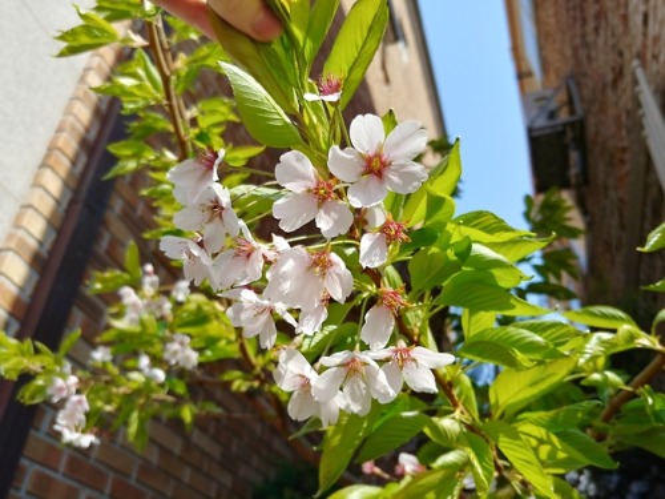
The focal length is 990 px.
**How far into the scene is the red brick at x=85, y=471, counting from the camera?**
Around 3396 millimeters.

